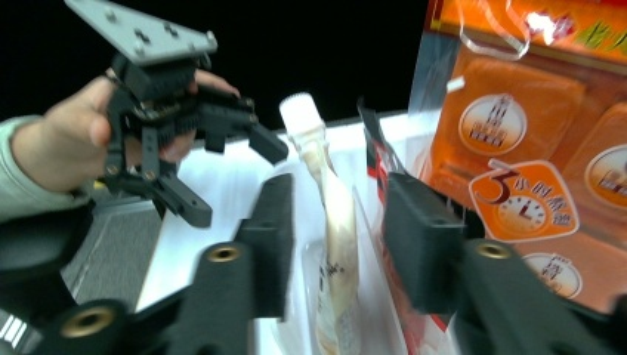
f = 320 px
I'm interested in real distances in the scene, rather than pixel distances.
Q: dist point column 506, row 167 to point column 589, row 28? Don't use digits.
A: Eight centimetres.
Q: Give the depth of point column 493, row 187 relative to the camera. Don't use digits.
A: Twenty centimetres.
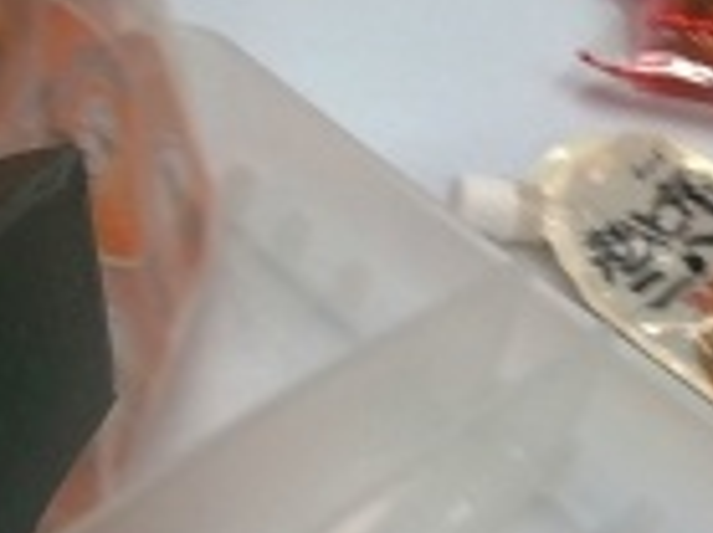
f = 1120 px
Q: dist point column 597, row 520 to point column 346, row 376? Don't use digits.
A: Eight centimetres.
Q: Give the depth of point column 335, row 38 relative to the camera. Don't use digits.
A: Forty-two centimetres.
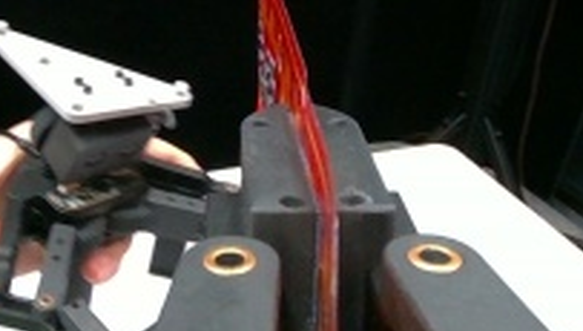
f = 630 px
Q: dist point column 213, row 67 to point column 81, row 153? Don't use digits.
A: One hundred seventeen centimetres.
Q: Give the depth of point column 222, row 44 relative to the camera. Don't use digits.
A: One hundred forty centimetres.
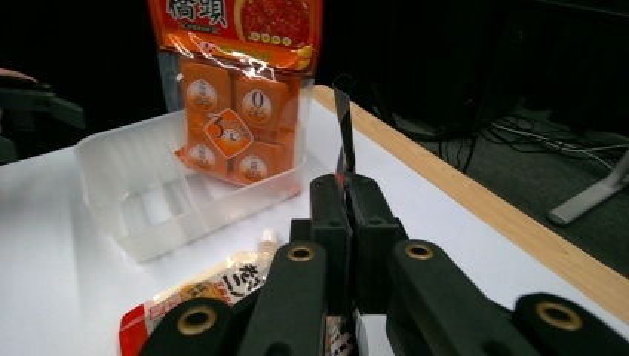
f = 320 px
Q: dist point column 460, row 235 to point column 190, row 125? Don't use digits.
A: Thirty-four centimetres.
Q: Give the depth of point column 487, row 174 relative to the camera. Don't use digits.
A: One hundred fifty-two centimetres.
